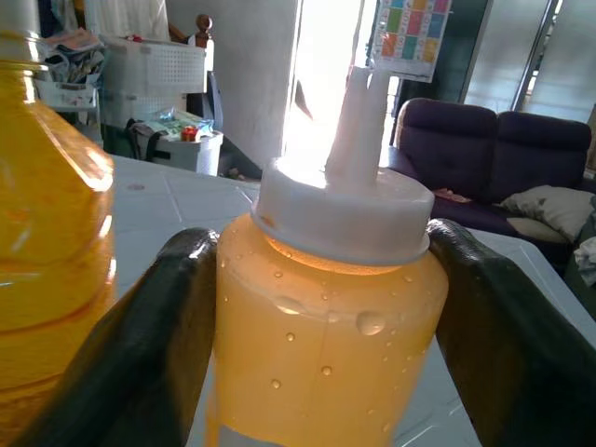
Q1. What's the camera depth reading for the point at (237, 345), in millimeters?
A1. Approximately 76 mm.

Q2. Tell me the distance from the camera to the point at (225, 258). Report lengths in millimeters.
A2. Approximately 76 mm.

Q3. In this image, is the point at (314, 270) over 200 mm away from the camera? Return a boolean.
A3. False

Q4. Estimate depth: the point at (339, 284). Report lengths in millimeters.
A4. Approximately 68 mm.

